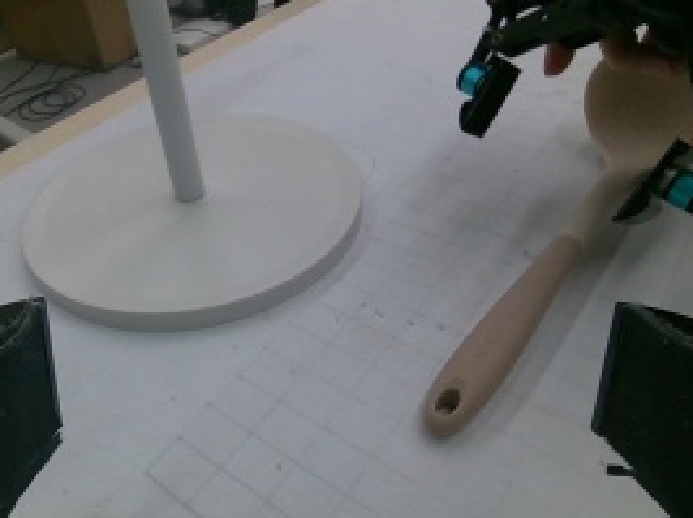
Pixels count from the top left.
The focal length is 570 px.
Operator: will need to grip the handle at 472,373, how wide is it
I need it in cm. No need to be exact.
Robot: 2
